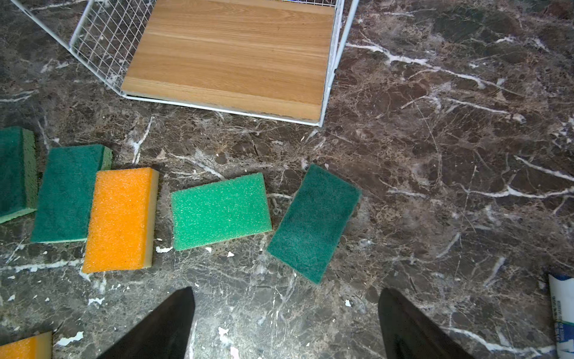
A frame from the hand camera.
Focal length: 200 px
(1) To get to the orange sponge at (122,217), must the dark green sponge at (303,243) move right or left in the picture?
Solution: left
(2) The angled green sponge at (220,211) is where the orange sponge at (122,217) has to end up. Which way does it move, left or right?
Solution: right
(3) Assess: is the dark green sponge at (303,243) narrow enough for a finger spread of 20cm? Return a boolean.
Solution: true
